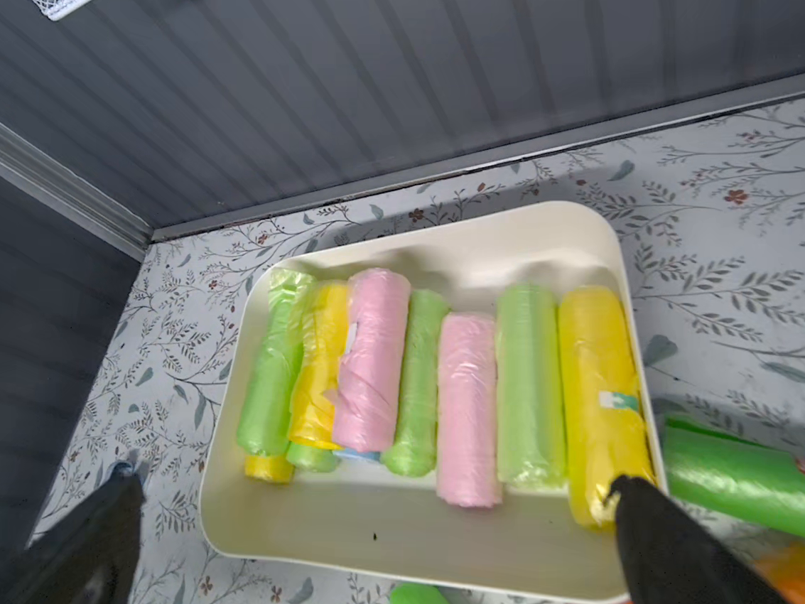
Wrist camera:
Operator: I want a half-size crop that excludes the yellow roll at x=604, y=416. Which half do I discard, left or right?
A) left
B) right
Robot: B
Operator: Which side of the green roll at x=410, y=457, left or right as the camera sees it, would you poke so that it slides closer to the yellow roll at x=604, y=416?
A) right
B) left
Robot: B
